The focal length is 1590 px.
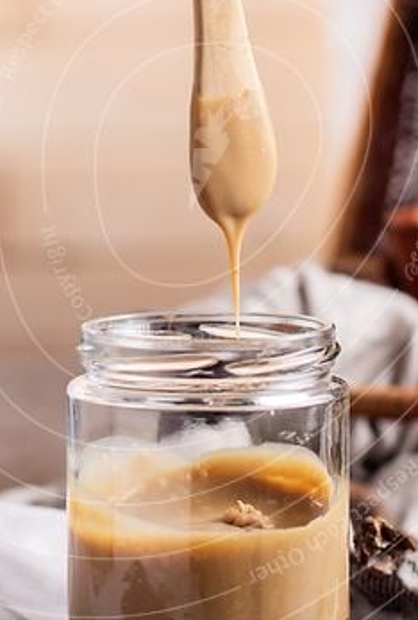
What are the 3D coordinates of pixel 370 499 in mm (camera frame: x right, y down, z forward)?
(66, 77, 654)

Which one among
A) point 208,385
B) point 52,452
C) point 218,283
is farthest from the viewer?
point 218,283

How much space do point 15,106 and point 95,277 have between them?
190 mm

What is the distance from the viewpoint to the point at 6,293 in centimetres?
141

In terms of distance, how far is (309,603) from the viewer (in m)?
0.50

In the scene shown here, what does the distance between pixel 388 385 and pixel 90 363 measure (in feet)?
1.04

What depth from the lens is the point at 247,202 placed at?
56 cm

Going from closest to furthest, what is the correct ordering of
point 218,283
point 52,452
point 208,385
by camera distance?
point 208,385
point 52,452
point 218,283

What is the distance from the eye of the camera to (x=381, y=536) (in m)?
0.59

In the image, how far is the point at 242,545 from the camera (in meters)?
0.50

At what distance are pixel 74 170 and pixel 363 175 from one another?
1.09 feet

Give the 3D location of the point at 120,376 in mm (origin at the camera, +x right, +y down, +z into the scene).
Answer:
(-29, 22, 531)

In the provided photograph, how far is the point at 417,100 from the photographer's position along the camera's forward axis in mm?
1273

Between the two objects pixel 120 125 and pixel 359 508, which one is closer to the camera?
pixel 359 508

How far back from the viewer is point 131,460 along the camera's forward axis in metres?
0.53

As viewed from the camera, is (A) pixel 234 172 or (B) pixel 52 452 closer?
(A) pixel 234 172

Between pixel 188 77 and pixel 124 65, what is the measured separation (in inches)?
2.4

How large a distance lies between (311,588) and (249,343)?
3.4 inches

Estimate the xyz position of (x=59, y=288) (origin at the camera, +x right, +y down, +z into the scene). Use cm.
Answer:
(-13, -2, 141)

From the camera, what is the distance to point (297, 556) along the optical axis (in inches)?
19.7

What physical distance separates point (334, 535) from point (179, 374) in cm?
7

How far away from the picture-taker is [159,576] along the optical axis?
50cm

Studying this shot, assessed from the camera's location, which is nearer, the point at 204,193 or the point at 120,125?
the point at 204,193
